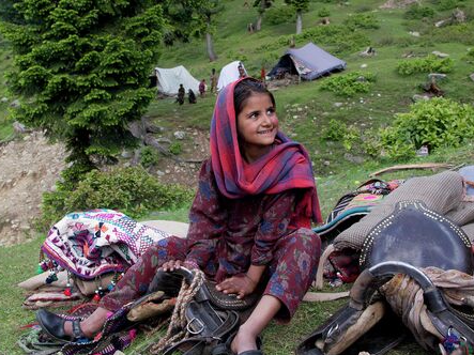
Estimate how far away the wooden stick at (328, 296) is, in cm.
344.1
